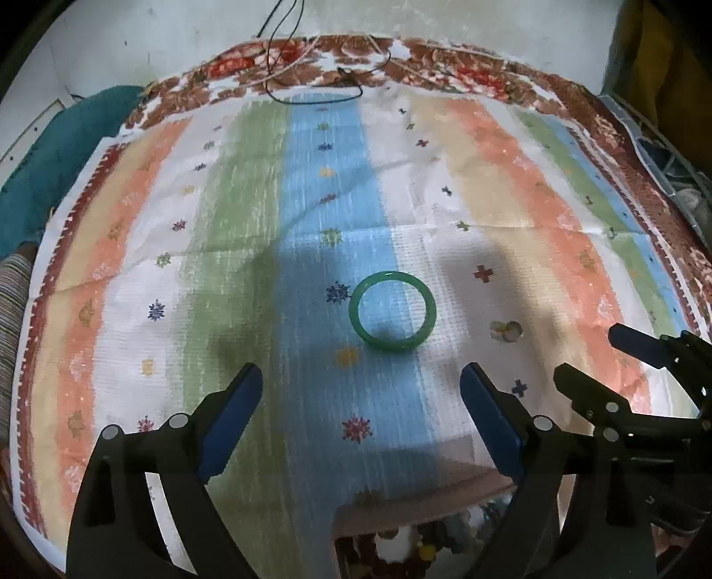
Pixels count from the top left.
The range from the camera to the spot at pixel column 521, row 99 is 517 mm.
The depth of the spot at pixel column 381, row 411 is 194 mm.
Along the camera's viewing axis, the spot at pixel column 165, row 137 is 375 mm out.
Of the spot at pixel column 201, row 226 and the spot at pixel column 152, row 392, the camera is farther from the spot at pixel column 201, row 226.
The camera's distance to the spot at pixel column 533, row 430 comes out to 65 mm.
